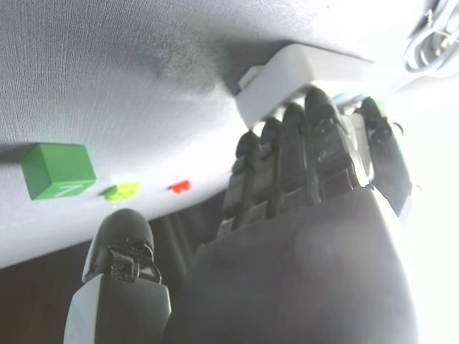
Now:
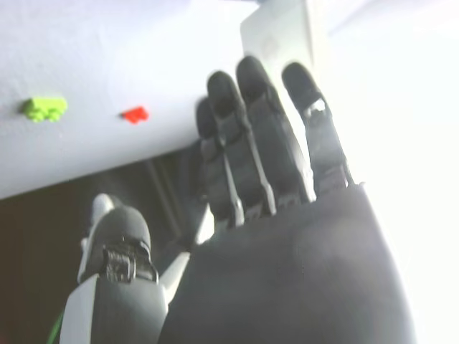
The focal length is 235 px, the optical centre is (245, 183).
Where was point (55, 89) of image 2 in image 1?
[137, 177]
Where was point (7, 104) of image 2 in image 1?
[96, 191]
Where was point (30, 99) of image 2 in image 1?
[115, 186]
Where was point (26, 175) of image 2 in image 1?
[65, 238]
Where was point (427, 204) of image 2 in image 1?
[434, 262]
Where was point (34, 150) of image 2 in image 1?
[88, 218]
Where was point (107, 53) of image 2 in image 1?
[189, 152]
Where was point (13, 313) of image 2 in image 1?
out of view
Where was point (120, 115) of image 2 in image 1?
[168, 187]
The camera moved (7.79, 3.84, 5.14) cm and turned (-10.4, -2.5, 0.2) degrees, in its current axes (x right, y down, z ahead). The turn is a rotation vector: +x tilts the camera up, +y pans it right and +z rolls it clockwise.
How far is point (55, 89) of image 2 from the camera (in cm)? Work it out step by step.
In image 1: (137, 177)
Lens distortion: small
With the camera's turn undone = (137, 177) rotated by (10.4, 2.5, -0.2) degrees = (147, 135)
Parallax in x = 147 − 55 = 92 px
Pixels from centre = 147 − 245 = -98 px
Depth = (focal length × move right − pixels from centre × move ahead) ÷ parallax = (235 × 7.79 − (-98) × 5.14) ÷ 92 = (1830.65 − (-503.72)) ÷ 92 = 2334.37 ÷ 92 = 25.4 cm
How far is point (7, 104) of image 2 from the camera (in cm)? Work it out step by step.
In image 1: (96, 191)
Lens distortion: too large to triangulate
Depth ≈ 23.4 cm
